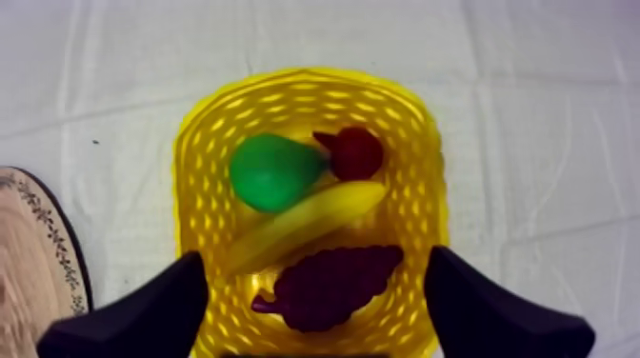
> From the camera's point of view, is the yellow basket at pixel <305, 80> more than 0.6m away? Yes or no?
No.
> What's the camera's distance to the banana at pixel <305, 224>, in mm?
Roughly 298mm.
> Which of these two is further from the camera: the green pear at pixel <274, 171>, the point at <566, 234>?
The point at <566, 234>, I'd say.
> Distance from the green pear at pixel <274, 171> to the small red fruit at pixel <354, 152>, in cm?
Around 7cm.
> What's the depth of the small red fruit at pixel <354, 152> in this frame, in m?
Approximately 0.30m.
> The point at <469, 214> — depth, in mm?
339mm or so.
